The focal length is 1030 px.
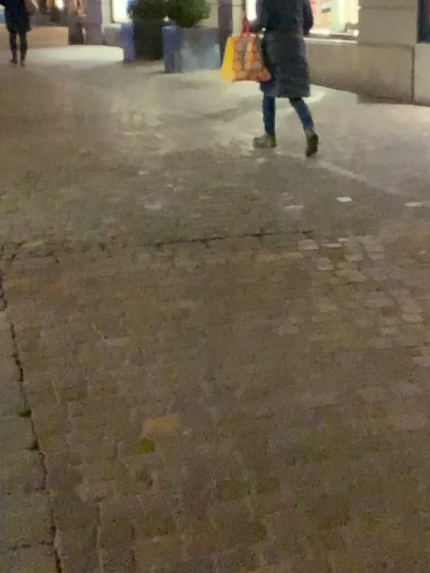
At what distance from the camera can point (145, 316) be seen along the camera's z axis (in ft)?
13.0

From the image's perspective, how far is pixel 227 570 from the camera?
2.35 m

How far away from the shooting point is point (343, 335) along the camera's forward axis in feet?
12.2

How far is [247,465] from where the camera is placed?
9.22 ft

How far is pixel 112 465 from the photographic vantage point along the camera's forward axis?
2852mm

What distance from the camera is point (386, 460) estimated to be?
2.81 metres

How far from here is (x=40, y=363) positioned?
3.54 metres

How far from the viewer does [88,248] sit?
486 cm
